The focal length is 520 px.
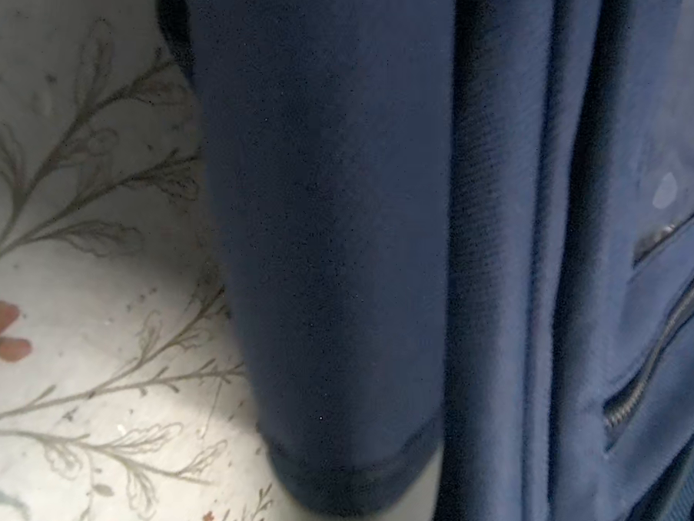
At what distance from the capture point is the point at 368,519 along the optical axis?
0.220 ft

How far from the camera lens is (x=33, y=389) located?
0.362 ft

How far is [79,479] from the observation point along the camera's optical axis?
0.123 metres

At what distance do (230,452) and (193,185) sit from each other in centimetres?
7.6

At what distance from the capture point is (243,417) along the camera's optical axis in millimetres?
155

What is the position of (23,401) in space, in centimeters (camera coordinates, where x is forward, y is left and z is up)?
(11.0, 6.7, -2.7)

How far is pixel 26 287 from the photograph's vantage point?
10.4cm

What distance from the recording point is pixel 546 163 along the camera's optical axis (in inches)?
2.83

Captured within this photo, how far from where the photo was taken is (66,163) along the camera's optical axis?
103 millimetres

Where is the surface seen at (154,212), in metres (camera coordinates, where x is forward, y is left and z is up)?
(0.119, 0.044, 0.011)

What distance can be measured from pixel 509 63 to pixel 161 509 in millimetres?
135

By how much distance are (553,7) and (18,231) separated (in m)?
0.100

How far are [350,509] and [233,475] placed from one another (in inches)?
4.03

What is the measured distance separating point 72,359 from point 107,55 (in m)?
0.061

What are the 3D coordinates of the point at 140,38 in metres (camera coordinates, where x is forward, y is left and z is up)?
(0.107, 0.043, 0.044)

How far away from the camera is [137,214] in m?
0.117

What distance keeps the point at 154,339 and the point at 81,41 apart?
65 millimetres

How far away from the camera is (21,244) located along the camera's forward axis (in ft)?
0.333
